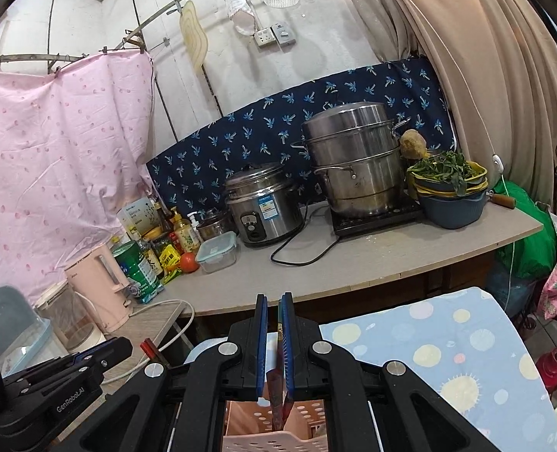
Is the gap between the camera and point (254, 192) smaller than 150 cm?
Yes.

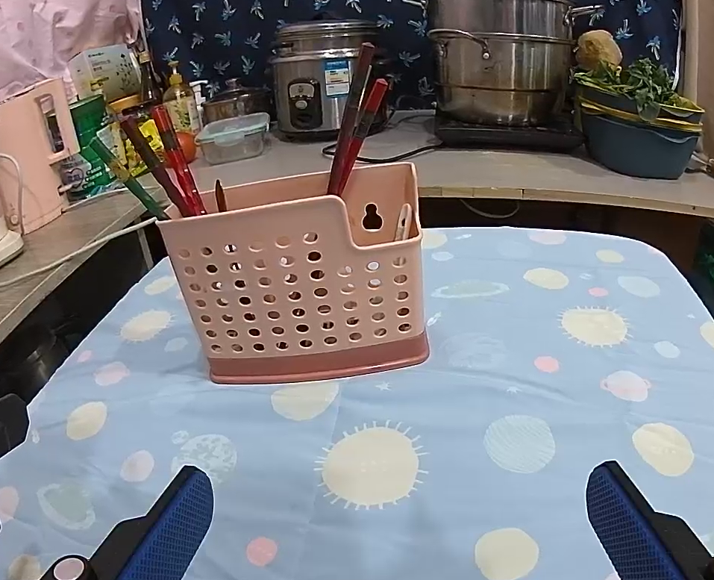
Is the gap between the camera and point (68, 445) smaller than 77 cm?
Yes.

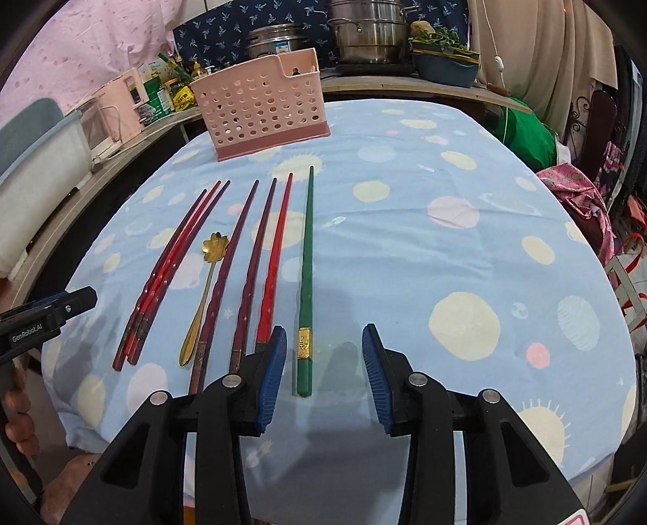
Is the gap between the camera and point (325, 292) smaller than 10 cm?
No.

